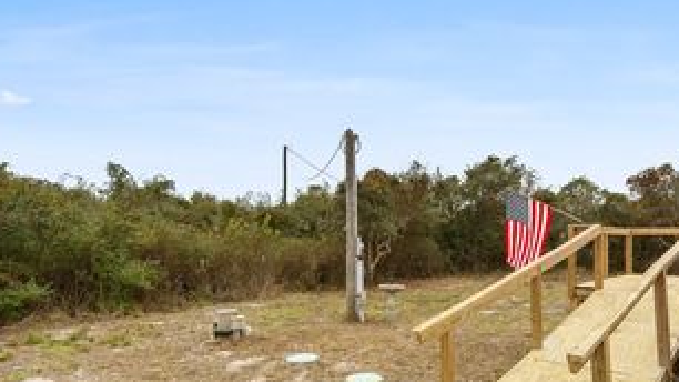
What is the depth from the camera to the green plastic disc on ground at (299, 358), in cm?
548.8
